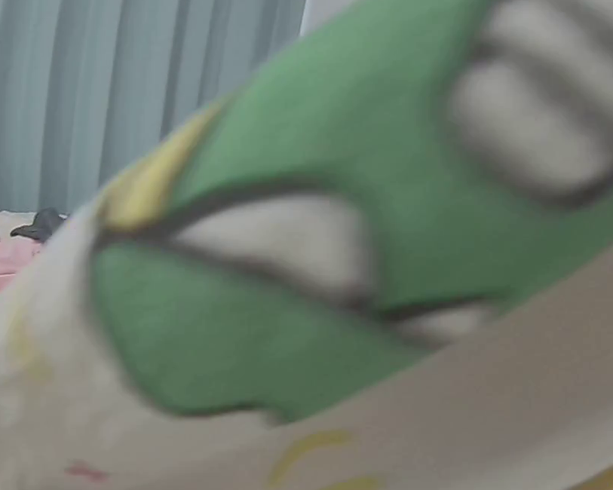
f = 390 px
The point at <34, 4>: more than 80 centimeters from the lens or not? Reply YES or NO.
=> YES.
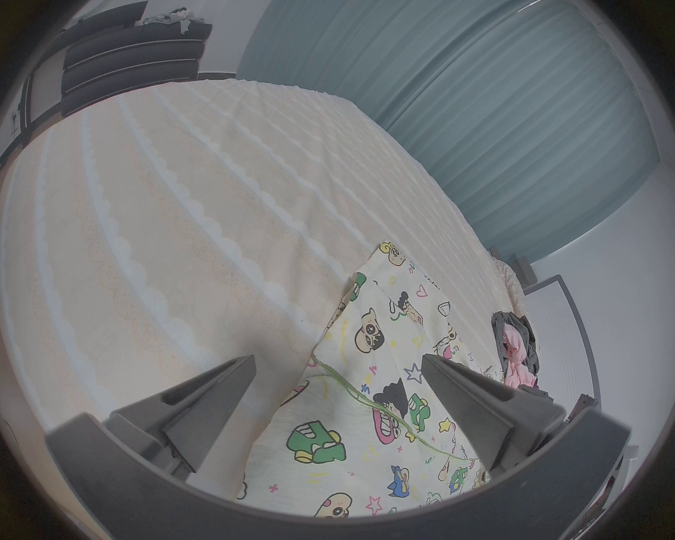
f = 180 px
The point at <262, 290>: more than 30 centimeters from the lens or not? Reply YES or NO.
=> NO.
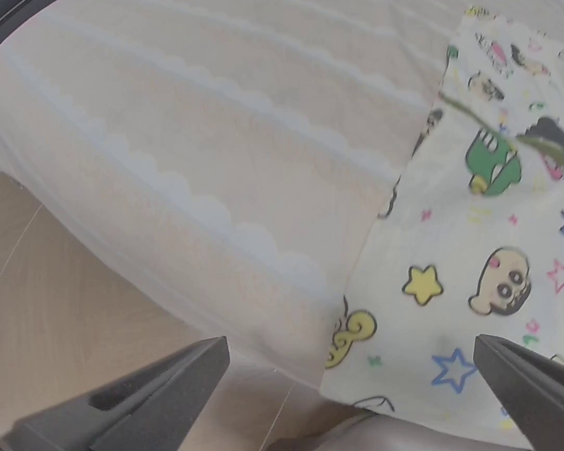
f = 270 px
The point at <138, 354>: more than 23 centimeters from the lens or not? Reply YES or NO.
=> YES.
